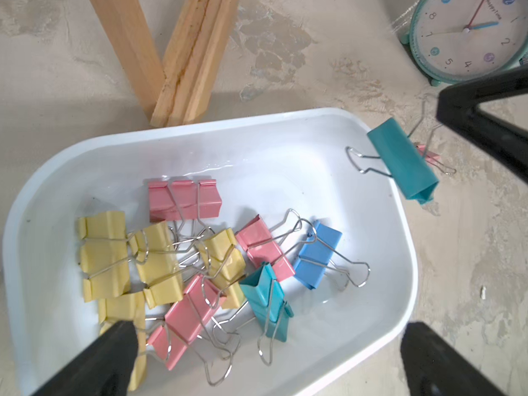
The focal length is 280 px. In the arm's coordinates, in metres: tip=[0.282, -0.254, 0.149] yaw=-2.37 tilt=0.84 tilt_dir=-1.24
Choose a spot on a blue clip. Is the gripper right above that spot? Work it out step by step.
Blue clip: pixel (259, 284)
Going straight down, the gripper lands at: (203, 297)
Gap right in the image: about 0.037 m
Gap up in the image: about 0.007 m
Image right, in the arm's axes = (cos(yaw), sin(yaw)) = (cos(-2.37), sin(-2.37)) = (-0.717, -0.697)
Image up, in the arm's axes = (-sin(yaw), cos(yaw)) = (0.697, -0.717)
Move = gap right * image right + gap up * image up = 0.037 * (-0.717, -0.697) + 0.007 * (0.697, -0.717) = (-0.022, -0.031) m
Goal = tip + move = (0.282, -0.254) + (-0.022, -0.031) = (0.260, -0.285) m
Distance to move = sqrt((-0.022)^2 + (-0.031)^2) = 0.038 m
Lined up (within 0.02 m)? 0.038 >= 0.02, so no
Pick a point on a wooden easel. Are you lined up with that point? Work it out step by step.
Wooden easel: pixel (172, 85)
Going straight down, the gripper lands at: (203, 297)
Gap right in the image: about -0.034 m
Gap up in the image: about 0.126 m
Image right, in the arm's axes = (cos(yaw), sin(yaw)) = (cos(-2.37), sin(-2.37)) = (-0.717, -0.697)
Image up, in the arm's axes = (-sin(yaw), cos(yaw)) = (0.697, -0.717)
Move = gap right * image right + gap up * image up = -0.034 * (-0.717, -0.697) + 0.126 * (0.697, -0.717) = (0.112, -0.067) m
Goal = tip + move = (0.282, -0.254) + (0.112, -0.067) = (0.394, -0.321) m
Distance to move = sqrt(0.112^2 + (-0.067)^2) = 0.131 m
Lined up (within 0.02 m)? 0.131 >= 0.02, so no
